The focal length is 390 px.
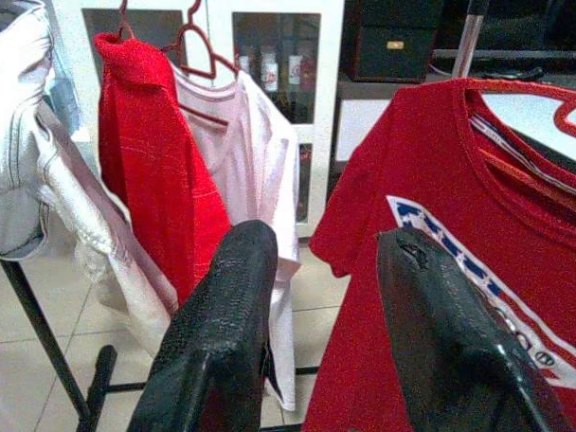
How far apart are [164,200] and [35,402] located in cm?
71.0

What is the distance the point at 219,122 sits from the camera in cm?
50.3

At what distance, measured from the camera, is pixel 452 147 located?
33.4 centimetres

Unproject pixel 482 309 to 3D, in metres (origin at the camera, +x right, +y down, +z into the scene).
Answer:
(0.033, 0.016, 0.065)

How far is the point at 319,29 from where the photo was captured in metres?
1.03

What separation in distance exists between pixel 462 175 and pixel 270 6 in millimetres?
839

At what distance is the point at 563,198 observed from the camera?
280mm

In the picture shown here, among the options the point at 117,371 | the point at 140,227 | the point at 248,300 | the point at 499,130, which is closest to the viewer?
the point at 248,300

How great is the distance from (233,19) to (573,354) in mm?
1017

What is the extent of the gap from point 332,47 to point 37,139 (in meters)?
0.87

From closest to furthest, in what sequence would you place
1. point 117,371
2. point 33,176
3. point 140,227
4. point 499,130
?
1. point 499,130
2. point 33,176
3. point 140,227
4. point 117,371

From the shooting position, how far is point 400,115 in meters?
0.38

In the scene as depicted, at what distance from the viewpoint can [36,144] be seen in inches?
14.80

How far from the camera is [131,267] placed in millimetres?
458

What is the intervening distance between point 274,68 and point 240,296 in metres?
1.13

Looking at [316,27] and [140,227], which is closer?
[140,227]

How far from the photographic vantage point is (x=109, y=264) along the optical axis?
17.74 inches

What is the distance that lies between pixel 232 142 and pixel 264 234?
0.43 metres

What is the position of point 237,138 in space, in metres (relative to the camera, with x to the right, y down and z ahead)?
(-0.065, -0.098, 0.496)

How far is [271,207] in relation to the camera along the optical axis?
0.48 m

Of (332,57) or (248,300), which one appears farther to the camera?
(332,57)

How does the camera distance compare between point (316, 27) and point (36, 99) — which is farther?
point (316, 27)

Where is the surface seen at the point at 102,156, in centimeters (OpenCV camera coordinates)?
(-28.5, -9.0, 59.6)
